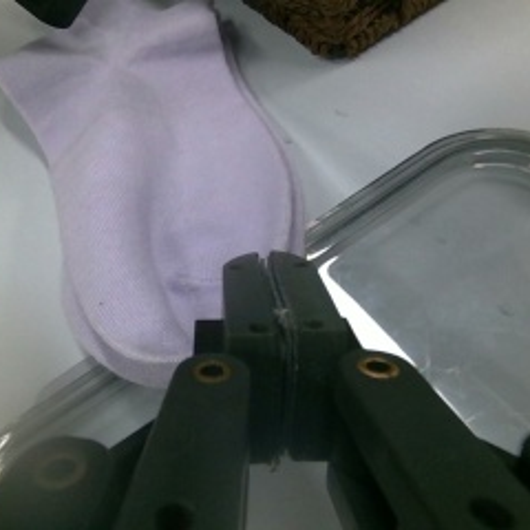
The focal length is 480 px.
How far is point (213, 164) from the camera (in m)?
0.168
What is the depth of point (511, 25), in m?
0.172
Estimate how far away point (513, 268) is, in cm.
12.9
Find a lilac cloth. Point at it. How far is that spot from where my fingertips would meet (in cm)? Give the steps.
Where the fingertips would meet: pixel (260, 292), depth ~ 11.2 cm
Lilac cloth: pixel (175, 191), depth ~ 16.6 cm
Forward = object depth - fingertip depth = 16.6 - 11.2 = 5.4 cm
Right of the fingertips ~ -2.5 cm
Down from the fingertips ~ -3.2 cm
Distance = sqrt(forward**2 + right**2 + down**2) = sqrt(5.4**2 + (-2.5)**2 + (-3.2)**2) = 6.8 cm
